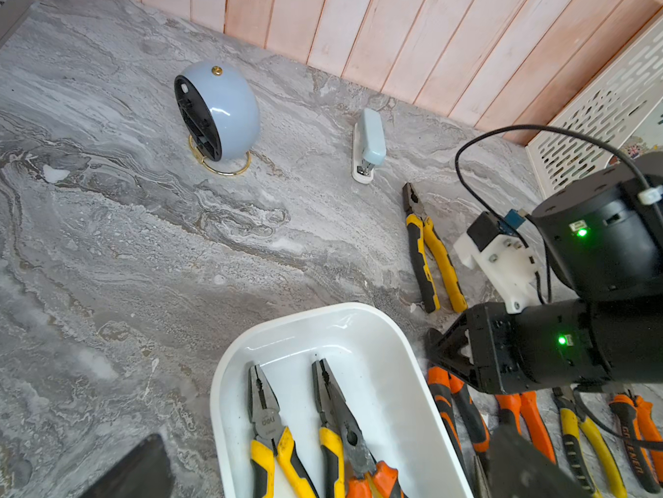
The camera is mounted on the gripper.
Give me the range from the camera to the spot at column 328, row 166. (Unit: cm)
43.6
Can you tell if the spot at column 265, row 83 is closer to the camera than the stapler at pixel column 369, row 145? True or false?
false
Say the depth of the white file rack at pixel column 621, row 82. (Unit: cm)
48.2
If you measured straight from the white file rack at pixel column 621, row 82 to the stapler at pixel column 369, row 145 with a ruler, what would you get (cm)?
39.2
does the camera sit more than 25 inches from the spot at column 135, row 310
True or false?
false
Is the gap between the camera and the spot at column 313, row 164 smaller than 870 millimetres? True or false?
true
